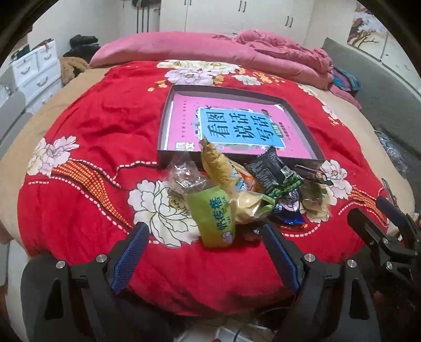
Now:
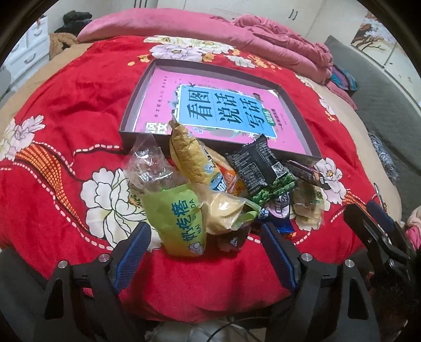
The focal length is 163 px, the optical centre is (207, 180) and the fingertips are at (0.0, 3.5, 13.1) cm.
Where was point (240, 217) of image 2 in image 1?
[259, 208]
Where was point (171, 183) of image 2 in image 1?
[206, 187]
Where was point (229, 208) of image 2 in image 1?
[251, 201]
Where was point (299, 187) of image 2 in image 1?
[306, 186]
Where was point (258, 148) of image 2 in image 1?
[269, 157]
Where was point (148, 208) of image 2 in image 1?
[192, 205]
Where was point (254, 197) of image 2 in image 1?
[269, 195]
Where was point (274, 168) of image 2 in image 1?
[282, 171]
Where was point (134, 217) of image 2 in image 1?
[175, 217]
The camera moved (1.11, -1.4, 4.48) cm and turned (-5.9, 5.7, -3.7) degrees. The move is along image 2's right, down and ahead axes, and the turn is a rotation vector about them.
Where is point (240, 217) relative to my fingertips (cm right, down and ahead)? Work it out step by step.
Same point in image 1: (259, 208)
Lens distortion: small
Corrected for the turn = (259, 208) rotated by (5.9, -5.7, 3.7) degrees = (240, 193)
Disparity in y = 193 - 217 = -24 px
Pixels from centre = 193 - 180 = 13 px
Depth = (focal length * move down - pixels from centre * move ahead) / disparity = (163 * (-1.4) - 13 * 4.48) / (-24) = (-228.2 - 58.24) / (-24) = -286.44 / (-24) = 11.9 cm
Right of the camera = (x - centre x) * depth / focal length = (240 - 207) * 11.9 / 163 = 2.4 cm
Down from the camera = (y - centre y) * depth / focal length = (217 - 180) * 11.9 / 163 = 2.7 cm
From the fingertips = (right, down, depth) - fingertips = (2.4, 2.7, 11.9) - (0.0, 3.5, 13.1) = (2.4, -0.8, -1.2) cm
Would the fingertips close on that exact spot? maybe
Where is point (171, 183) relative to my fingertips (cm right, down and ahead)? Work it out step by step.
Same point in image 1: (206, 187)
Lens distortion: small
Corrected for the turn = (206, 187) rotated by (5.9, -5.7, 3.7) degrees = (190, 170)
Disparity in x = 190 - 171 = 19 px
Pixels from centre = 190 - 207 = -17 px
Depth = (focal length * move right - pixels from centre * move ahead) / disparity = (163 * 1.11 - (-17) * 4.48) / 19 = (180.93 - (-76.16)) / 19 = 257.09 / 19 = 13.5 cm
Right of the camera = (x - centre x) * depth / focal length = (171 - 207) * 13.5 / 163 = -3.0 cm
Down from the camera = (y - centre y) * depth / focal length = (183 - 180) * 13.5 / 163 = 0.2 cm
From the fingertips = (right, down, depth) - fingertips = (-3.0, 0.2, 13.5) - (0.0, 3.5, 13.1) = (-3.0, -3.3, 0.4) cm
Would the fingertips close on that exact spot? no
